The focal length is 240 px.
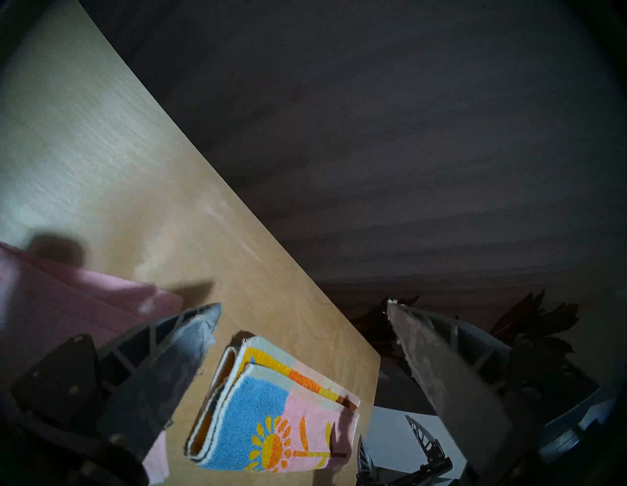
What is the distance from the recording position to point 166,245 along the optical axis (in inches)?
8.65

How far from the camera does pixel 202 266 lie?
0.251 metres

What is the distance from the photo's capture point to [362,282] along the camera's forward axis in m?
1.374

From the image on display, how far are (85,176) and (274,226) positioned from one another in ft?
3.536

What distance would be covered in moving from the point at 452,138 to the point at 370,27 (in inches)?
14.99

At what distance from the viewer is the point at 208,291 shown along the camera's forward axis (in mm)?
254

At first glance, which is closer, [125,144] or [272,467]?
[125,144]

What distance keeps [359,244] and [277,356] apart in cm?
88.7

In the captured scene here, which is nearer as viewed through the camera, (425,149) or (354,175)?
(425,149)

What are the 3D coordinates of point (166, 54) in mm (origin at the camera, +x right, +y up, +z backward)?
(-494, 649, -687)

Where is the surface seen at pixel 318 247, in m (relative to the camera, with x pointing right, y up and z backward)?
(0.047, -0.030, -1.255)

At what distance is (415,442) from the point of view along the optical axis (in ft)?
2.218

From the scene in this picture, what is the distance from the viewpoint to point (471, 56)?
477 mm

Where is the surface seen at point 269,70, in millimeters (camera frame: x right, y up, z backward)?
(-121, 515, -666)

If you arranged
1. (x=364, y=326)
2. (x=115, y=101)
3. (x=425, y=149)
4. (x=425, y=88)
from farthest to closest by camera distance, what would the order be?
(x=364, y=326) → (x=425, y=149) → (x=425, y=88) → (x=115, y=101)

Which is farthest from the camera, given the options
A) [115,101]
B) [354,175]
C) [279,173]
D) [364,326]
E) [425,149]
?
[364,326]

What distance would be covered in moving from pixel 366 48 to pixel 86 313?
0.749 m

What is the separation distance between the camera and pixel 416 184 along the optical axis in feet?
2.653

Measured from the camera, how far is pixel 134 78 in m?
0.193

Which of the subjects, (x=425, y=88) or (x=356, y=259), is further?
(x=356, y=259)

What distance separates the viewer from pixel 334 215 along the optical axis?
3.433 ft

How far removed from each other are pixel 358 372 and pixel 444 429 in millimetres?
447

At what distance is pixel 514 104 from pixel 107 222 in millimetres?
868
